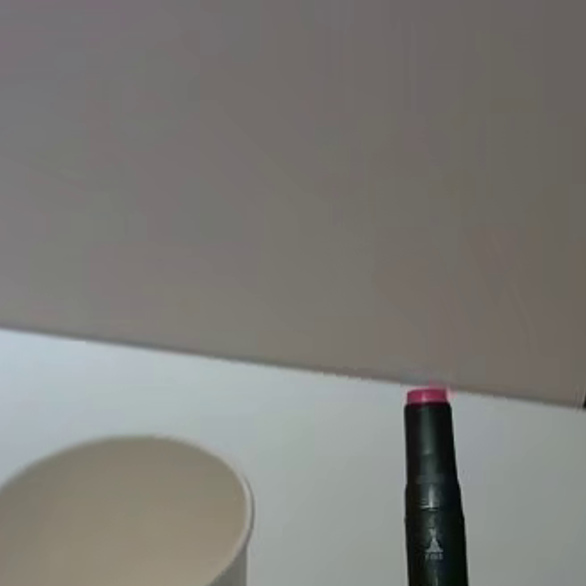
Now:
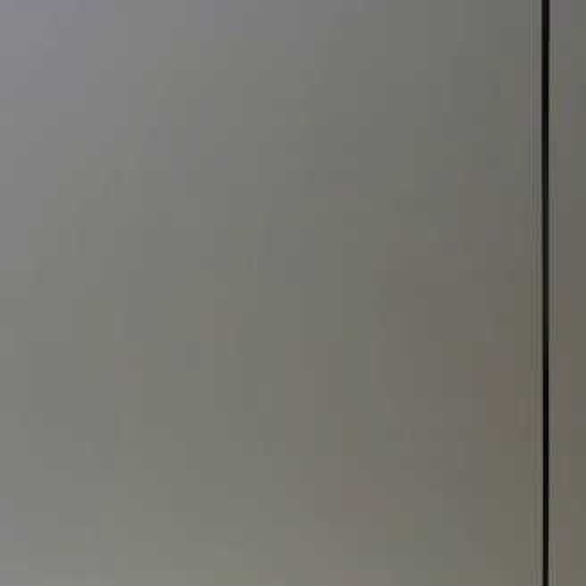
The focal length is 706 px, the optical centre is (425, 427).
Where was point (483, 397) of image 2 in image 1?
out of view
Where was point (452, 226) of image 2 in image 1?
out of view
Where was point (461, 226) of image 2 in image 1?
out of view
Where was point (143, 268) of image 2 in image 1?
out of view
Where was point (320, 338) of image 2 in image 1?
out of view
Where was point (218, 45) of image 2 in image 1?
out of view
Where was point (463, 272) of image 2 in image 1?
out of view
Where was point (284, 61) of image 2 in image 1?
out of view
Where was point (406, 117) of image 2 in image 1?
out of view
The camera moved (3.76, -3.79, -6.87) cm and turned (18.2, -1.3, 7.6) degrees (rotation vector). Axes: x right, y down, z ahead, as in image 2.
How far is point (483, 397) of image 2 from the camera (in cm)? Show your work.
Match in image 1: out of view, so can't triangulate
Estimated depth ≈ 45.6 cm
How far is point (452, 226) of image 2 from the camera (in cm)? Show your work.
Match in image 1: out of view, so can't triangulate
Estimated depth ≈ 41.2 cm
